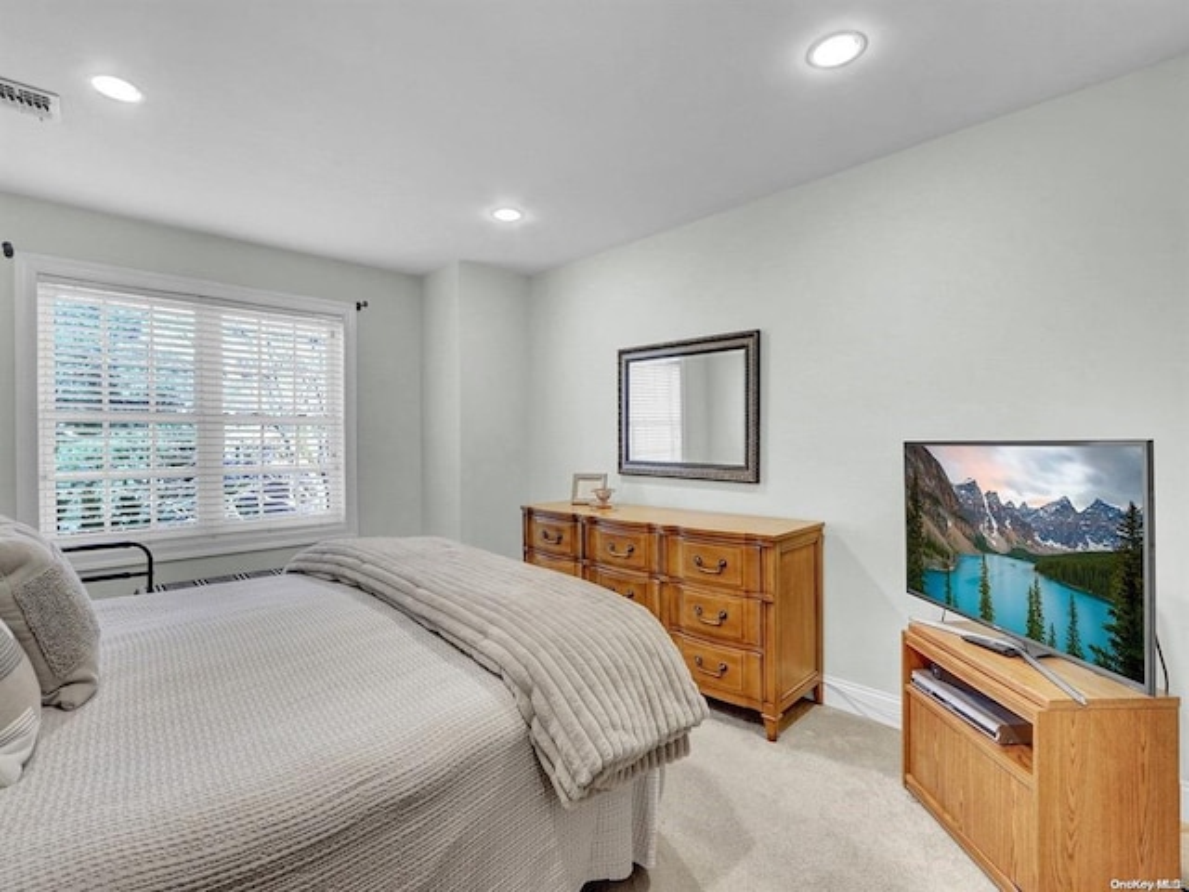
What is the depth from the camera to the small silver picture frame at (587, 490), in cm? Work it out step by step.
Opposite edges: (571, 485), (607, 485)
Actual size parallel to the image plane ≈ 22.9 cm
Size in pixels = 607 - 571 = 36 px
Focal length ≈ 570 px
Depth = focal length × actual size / size in pixels = 570 × 22.9 / 36 = 362.6 cm
